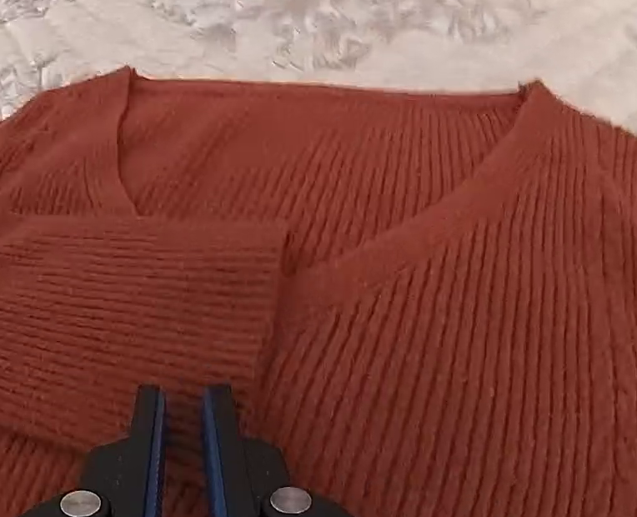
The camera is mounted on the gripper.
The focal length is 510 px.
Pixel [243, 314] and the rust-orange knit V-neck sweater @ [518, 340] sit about 6.9 cm from each other.
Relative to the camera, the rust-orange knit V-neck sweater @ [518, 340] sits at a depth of 11.8 cm.
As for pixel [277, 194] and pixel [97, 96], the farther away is pixel [97, 96].
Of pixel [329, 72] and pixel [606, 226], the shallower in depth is pixel [606, 226].
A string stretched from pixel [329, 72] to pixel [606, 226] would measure 13.0 cm.
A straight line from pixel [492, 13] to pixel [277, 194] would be 17.3 cm long.
